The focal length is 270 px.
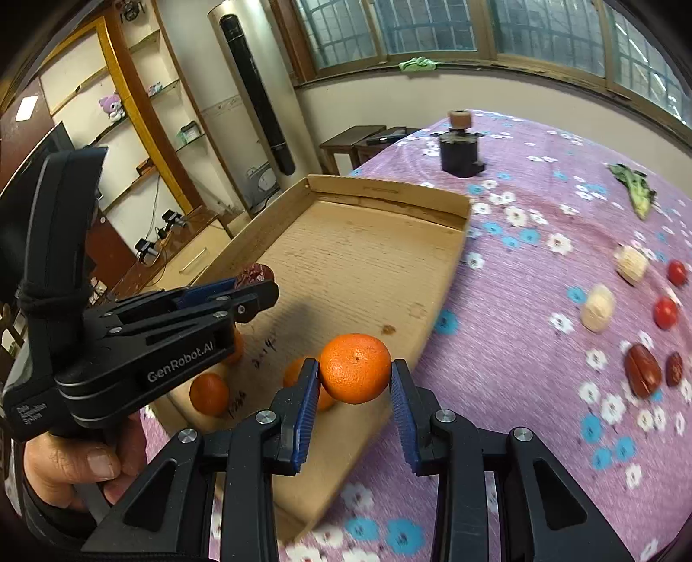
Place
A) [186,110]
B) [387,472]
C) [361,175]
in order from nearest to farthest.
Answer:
1. [387,472]
2. [361,175]
3. [186,110]

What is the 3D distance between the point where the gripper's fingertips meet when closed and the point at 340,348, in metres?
0.023

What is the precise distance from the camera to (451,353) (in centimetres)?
17.7

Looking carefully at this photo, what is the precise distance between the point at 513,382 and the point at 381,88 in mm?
1649

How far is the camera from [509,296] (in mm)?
193

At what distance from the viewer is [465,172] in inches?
12.24

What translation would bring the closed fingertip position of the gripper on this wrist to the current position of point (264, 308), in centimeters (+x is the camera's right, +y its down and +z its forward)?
(-5.9, -3.0, 3.8)

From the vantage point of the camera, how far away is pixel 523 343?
0.542 feet

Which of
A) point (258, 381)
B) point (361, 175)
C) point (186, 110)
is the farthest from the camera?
point (186, 110)

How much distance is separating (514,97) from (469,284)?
1238 millimetres

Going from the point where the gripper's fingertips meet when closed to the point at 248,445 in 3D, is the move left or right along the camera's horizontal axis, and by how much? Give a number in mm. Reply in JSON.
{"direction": "left", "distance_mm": 30}

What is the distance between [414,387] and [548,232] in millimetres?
236

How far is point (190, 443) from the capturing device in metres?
0.058

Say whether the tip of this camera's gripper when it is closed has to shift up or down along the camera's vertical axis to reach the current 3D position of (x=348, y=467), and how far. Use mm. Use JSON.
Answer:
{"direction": "down", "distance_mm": 70}

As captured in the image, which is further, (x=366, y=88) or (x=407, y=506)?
(x=366, y=88)

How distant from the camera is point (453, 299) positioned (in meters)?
0.205

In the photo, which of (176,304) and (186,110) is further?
(186,110)

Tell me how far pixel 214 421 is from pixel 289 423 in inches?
5.81

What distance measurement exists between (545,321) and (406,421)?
16.3 cm

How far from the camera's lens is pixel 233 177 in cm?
172.9

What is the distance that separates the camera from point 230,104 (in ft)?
4.622

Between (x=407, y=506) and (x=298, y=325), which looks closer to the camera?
(x=407, y=506)

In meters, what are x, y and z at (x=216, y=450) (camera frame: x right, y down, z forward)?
(-0.041, 0.045, 0.062)

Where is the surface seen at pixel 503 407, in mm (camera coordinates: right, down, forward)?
(98, 71, 143)

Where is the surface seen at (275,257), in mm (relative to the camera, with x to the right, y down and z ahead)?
(-83, -43, 273)

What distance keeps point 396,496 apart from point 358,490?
24 millimetres

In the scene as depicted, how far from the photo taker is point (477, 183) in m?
0.300
